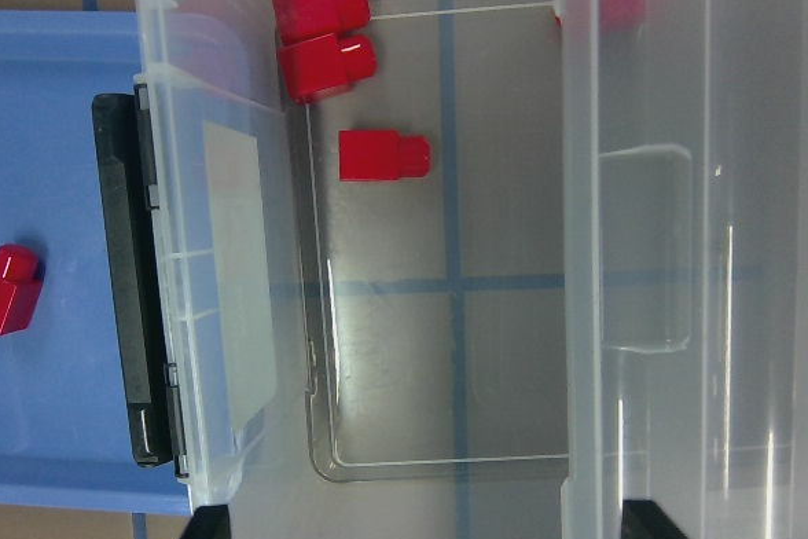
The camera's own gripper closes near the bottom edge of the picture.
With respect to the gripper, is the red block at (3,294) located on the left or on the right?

left

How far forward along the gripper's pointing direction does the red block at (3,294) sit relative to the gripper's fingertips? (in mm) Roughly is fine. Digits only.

266

